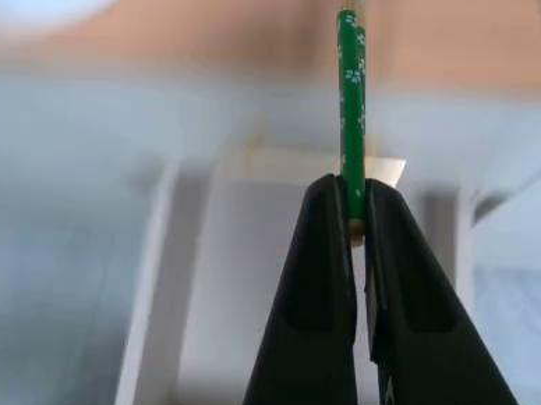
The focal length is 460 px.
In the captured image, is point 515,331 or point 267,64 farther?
point 515,331

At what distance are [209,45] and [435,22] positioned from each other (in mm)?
137

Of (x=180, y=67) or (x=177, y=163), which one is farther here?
(x=177, y=163)

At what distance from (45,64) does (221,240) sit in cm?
39.4

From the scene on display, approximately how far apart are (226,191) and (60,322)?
0.60 meters

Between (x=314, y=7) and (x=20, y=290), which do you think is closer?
(x=314, y=7)

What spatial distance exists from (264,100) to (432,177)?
0.21m

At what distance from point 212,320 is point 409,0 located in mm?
481

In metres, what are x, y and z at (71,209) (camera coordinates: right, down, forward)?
(-0.311, 0.011, 0.759)

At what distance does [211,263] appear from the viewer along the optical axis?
2.104 feet

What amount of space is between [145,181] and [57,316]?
0.62 m

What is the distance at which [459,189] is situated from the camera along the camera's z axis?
1.568 feet

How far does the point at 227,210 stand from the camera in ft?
2.17

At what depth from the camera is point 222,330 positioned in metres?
0.62

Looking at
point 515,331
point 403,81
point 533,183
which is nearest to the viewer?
point 403,81

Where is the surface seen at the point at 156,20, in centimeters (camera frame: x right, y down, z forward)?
(-6.7, -10.9, 28.1)

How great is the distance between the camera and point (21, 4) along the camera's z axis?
262 millimetres

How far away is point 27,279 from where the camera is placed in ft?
3.50

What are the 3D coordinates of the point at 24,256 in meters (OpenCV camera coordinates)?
(-0.545, 0.122, 1.080)

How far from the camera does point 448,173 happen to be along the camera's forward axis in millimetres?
438

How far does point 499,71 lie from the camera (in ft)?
0.85

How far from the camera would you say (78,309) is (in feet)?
3.38

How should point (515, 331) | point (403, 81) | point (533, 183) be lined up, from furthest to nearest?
point (515, 331) > point (533, 183) > point (403, 81)
